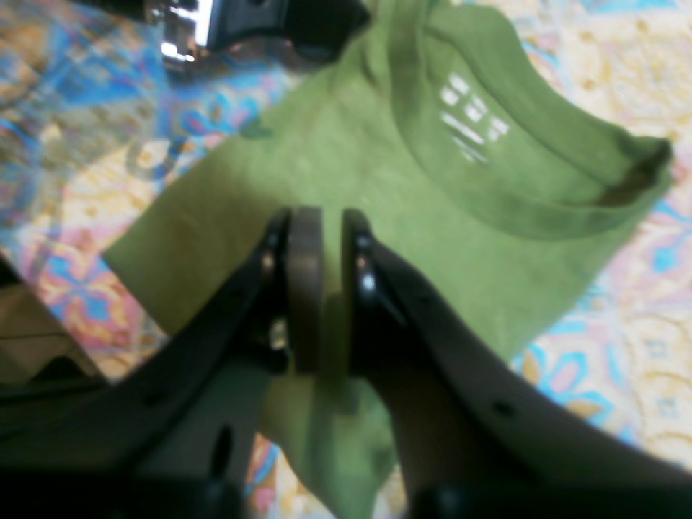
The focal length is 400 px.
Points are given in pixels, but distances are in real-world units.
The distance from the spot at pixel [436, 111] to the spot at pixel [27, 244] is 28.1 centimeters.
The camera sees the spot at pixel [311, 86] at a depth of 24.4 centimeters.
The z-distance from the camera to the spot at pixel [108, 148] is 26.4 centimeters.
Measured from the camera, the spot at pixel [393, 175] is 22.0 centimeters away.
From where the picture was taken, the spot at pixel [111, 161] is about 26.1 centimeters away.
